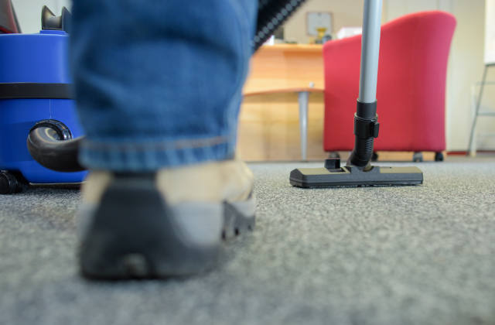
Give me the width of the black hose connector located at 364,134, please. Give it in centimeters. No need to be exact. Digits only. 5
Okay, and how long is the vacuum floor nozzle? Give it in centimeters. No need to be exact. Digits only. 27
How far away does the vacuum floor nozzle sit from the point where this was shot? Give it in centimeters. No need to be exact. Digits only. 86
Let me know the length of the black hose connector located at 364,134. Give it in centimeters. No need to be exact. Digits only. 13
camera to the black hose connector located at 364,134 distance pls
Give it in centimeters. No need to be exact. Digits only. 81
